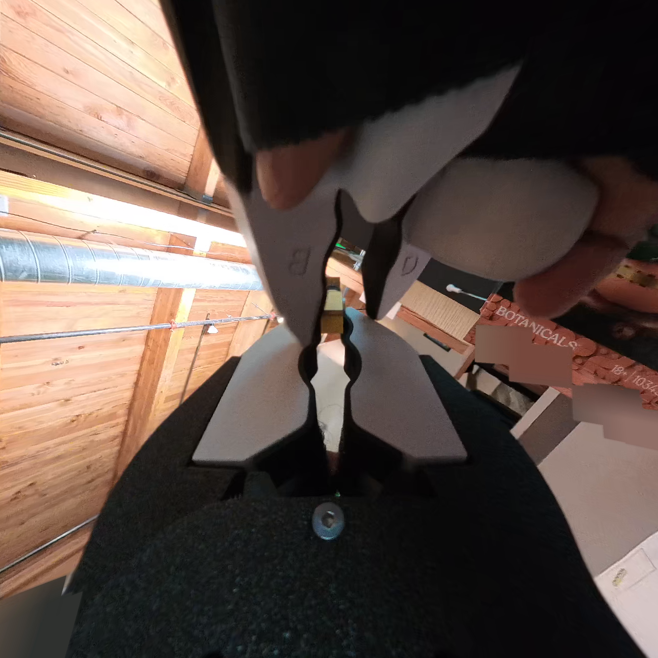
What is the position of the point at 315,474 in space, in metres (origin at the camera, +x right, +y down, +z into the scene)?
(-0.006, 0.060, 0.114)

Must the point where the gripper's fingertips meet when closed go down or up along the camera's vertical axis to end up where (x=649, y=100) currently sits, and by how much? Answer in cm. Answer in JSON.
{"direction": "up", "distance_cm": 2.5}

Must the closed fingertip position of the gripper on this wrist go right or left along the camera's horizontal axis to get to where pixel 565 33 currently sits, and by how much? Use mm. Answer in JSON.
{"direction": "right", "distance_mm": 33}

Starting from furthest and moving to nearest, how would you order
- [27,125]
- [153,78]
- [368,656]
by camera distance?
1. [153,78]
2. [27,125]
3. [368,656]

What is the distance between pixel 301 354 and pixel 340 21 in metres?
0.078

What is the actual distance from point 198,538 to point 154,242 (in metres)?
3.095

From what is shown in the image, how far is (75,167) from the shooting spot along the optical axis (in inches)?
59.46

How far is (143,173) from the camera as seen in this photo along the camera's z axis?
221.2 centimetres

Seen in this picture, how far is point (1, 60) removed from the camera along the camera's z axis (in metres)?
1.457

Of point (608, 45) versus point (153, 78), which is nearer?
point (608, 45)

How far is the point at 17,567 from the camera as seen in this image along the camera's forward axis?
10.590ft

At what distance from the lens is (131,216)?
4.439ft

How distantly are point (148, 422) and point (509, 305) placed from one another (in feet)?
12.494

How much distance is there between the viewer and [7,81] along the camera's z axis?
1501 millimetres

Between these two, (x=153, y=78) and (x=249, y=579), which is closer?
(x=249, y=579)

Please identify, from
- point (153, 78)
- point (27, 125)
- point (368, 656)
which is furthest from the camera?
point (153, 78)

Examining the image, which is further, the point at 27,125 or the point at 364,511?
the point at 27,125

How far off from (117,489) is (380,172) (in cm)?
8.6

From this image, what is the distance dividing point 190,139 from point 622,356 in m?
3.012

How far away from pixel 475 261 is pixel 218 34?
69mm

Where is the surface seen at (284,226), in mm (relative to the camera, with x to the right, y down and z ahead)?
(-10, -24, 65)

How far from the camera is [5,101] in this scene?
153.1 centimetres

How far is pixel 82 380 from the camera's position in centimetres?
268.8

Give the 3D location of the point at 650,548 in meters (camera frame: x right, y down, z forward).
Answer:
(0.241, 0.165, 0.207)

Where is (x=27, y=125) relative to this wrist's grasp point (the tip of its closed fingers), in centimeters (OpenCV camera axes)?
(-178.1, -119.4, 148.9)

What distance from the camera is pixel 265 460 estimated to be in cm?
6.5

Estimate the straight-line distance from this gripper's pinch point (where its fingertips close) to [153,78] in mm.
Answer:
2809
